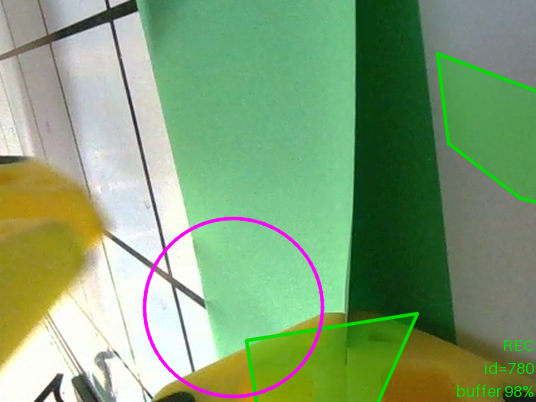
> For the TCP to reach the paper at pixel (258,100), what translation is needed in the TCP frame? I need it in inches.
left 0.7 inches, up 1.4 inches, forward 1.3 inches
